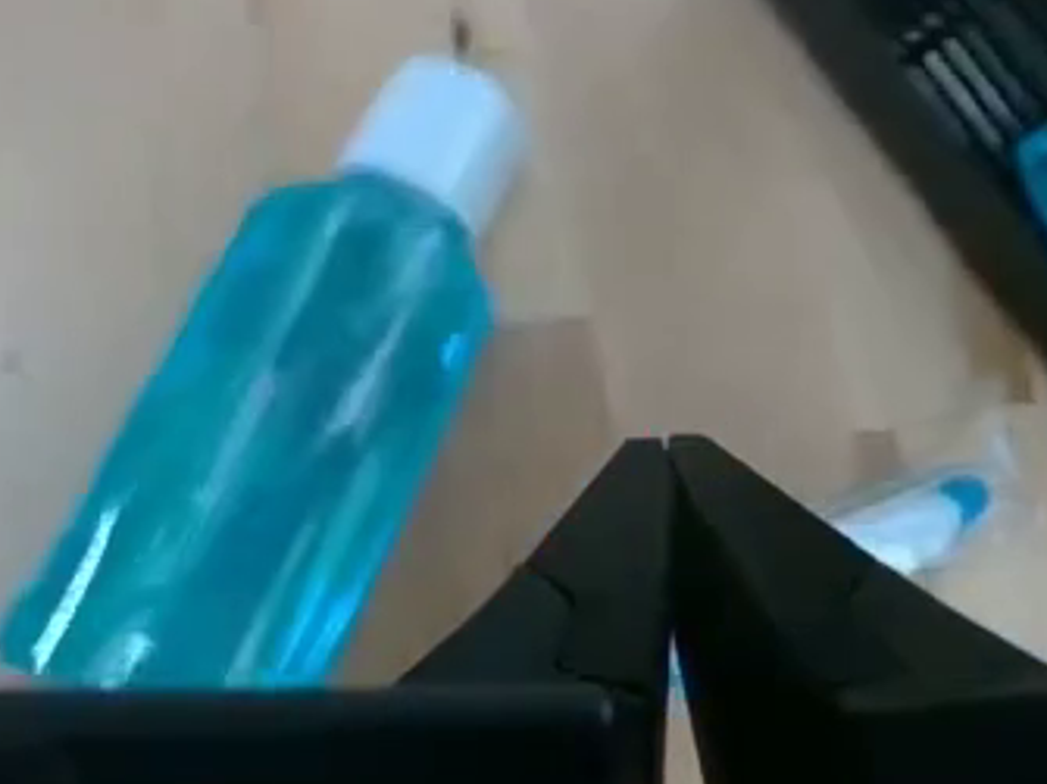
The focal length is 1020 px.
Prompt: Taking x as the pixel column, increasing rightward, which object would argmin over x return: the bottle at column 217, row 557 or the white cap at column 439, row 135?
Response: the bottle

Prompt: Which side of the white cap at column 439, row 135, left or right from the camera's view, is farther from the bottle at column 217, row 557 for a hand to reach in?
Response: right

